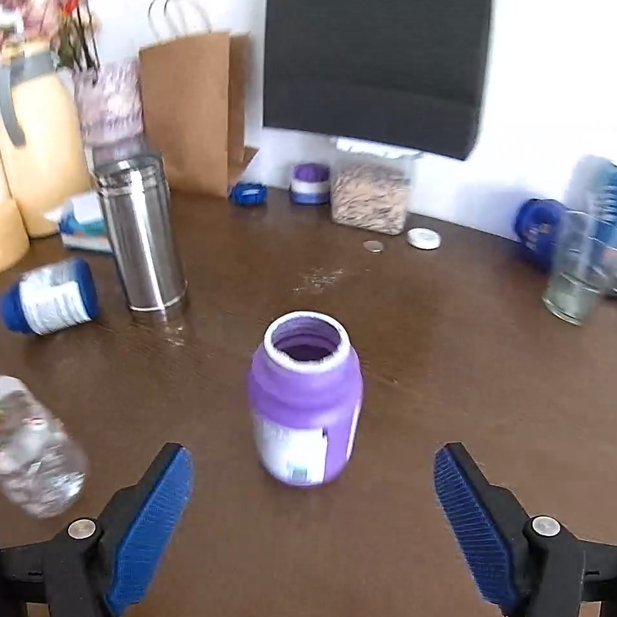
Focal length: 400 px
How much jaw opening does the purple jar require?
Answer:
57 millimetres
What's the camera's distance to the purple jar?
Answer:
181 millimetres
